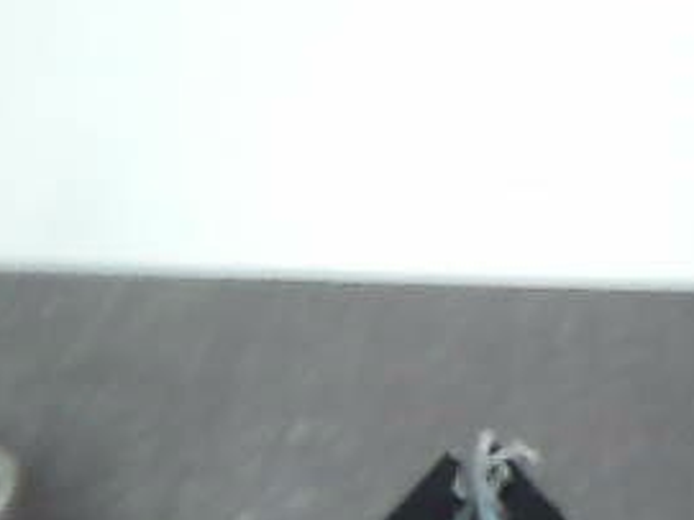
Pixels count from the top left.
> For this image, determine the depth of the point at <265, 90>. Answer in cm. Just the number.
81.7
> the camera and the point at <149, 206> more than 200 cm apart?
nope
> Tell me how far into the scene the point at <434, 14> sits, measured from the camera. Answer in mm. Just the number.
768
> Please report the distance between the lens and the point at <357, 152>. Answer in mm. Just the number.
833
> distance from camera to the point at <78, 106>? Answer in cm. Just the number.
84.4
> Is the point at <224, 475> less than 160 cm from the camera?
yep
